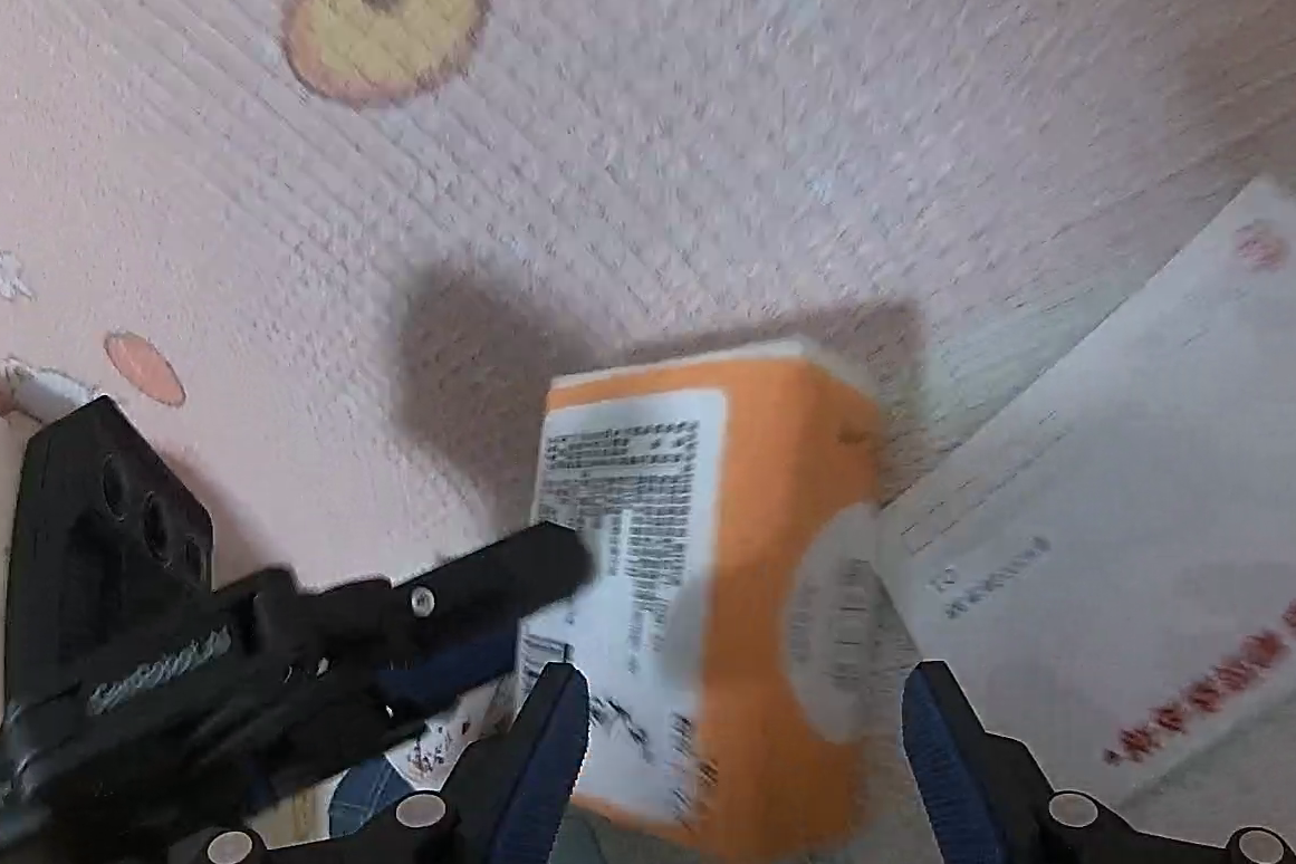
Q1. For the white envelope to end up at the orange-and-white packet, does it shift right or left?
A1. left

Q2. With an aperture of 5.3 cm, is the gripper too narrow for the orange-and-white packet?
A2. yes

